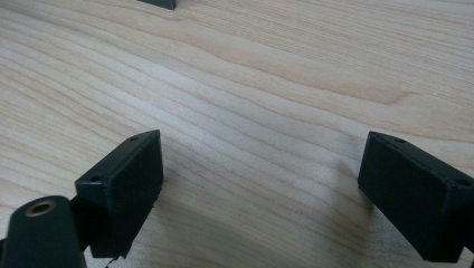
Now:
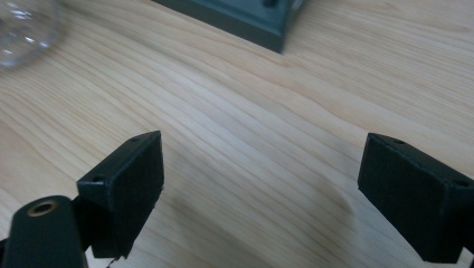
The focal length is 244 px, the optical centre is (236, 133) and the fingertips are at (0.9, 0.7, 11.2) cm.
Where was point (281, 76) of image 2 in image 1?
[171, 30]
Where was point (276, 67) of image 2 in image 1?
[167, 23]
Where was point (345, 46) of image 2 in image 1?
out of view
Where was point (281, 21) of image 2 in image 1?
out of view
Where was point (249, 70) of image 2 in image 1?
[140, 29]
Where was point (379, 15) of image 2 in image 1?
out of view
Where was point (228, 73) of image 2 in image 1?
[118, 33]
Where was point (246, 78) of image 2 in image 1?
[136, 36]
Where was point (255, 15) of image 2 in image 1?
out of view
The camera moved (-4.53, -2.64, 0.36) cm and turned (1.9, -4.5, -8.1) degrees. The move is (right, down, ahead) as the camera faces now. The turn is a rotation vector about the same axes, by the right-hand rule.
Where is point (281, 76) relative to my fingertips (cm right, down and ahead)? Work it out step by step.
Same point in image 1: (171, 30)
Lens distortion: small
With the camera's turn undone = (171, 30) rotated by (-1.9, 4.5, 8.1) degrees = (206, 34)
Shift in x = 206 - 281 = -75 px
Pixels from centre = 206 - 236 = -30 px
Depth = (focal length · move right - pixels from centre · move ahead) / shift = (244 · (-4.53) - (-30) · 0.36) / (-75) = (-1105.32 - (-10.8)) / (-75) = -1094.52 / (-75) = 14.6 cm
Right of the camera = (x - centre x) · depth / focal length = (281 - 236) · 14.6 / 244 = 2.7 cm
Down from the camera = (y - centre y) · depth / focal length = (76 - 133) · 14.6 / 244 = -3.4 cm
Offset = (right, down, depth) - fingertips = (2.7, -3.4, 14.6) - (0.9, 0.7, 11.2) = (1.8, -4.1, 3.4) cm
If I closed now, would that point be between the fingertips? no
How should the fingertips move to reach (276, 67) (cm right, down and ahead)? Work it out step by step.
Same point in image 1: (167, 23)
Lens distortion: small
With the camera's turn undone = (167, 23) rotated by (-1.9, 4.5, 8.1) degrees = (203, 27)
Shift in x = 203 - 276 = -73 px
Pixels from centre = 203 - 236 = -33 px
Depth = (focal length · move right - pixels from centre · move ahead) / shift = (244 · (-4.53) - (-33) · 0.36) / (-73) = (-1105.32 - (-11.88)) / (-73) = -1093.44 / (-73) = 15.0 cm
Right of the camera = (x - centre x) · depth / focal length = (276 - 236) · 15.0 / 244 = 2.5 cm
Down from the camera = (y - centre y) · depth / focal length = (67 - 133) · 15.0 / 244 = -4.1 cm
Offset = (right, down, depth) - fingertips = (2.5, -4.1, 15.0) - (0.9, 0.7, 11.2) = (1.6, -4.8, 3.8) cm
If I closed now, would that point be between the fingertips? no
